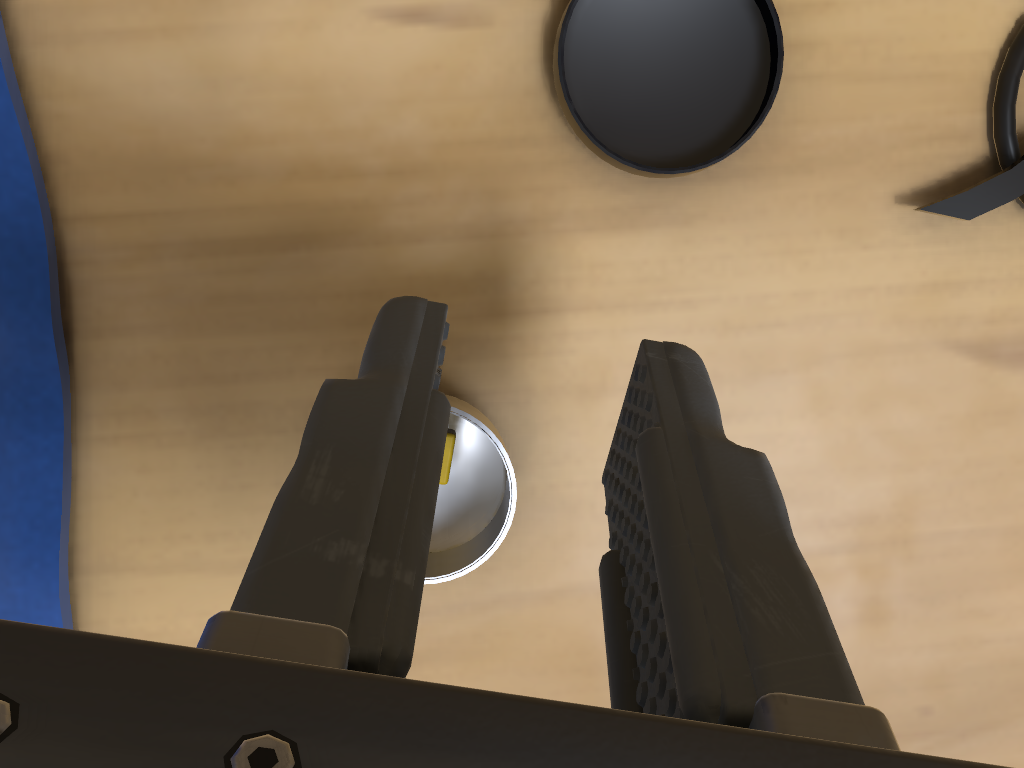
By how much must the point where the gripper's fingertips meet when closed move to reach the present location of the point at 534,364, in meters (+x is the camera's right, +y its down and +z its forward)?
(0.002, -0.006, 0.056)

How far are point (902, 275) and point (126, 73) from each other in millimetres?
179

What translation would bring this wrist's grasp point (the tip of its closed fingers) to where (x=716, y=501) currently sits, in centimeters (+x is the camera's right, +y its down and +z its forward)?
(2.2, 1.3, -4.4)

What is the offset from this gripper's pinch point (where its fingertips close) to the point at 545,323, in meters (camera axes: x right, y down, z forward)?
(0.005, -0.015, 0.055)

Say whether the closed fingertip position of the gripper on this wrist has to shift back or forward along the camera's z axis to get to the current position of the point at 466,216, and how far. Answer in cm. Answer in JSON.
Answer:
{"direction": "forward", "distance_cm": 5.0}

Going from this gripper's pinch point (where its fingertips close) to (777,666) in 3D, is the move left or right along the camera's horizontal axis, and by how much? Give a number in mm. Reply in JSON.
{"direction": "right", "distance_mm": 22}

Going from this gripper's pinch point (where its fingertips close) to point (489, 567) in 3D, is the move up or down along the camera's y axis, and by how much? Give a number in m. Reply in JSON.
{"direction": "down", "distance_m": 0.042}

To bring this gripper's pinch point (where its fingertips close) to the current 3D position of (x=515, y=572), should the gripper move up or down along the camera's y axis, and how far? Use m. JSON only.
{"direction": "down", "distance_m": 0.044}

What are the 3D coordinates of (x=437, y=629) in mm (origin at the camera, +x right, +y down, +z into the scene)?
(-18, 59, 219)

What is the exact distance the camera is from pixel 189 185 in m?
0.20

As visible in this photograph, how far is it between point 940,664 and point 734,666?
0.17 m

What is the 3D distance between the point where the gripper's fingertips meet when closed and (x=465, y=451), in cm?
6.1

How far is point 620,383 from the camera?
21.1cm

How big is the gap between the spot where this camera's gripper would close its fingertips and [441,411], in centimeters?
3.7

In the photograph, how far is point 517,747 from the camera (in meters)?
0.06

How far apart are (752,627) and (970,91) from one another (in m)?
0.17

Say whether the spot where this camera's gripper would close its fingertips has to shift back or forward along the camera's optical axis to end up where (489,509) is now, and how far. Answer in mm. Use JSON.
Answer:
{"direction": "forward", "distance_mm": 60}

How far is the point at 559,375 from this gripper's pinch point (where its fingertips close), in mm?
58

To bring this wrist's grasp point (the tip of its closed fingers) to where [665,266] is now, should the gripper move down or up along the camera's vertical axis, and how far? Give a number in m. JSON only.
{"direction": "up", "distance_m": 0.028}

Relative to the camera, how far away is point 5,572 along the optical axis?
20.6 cm
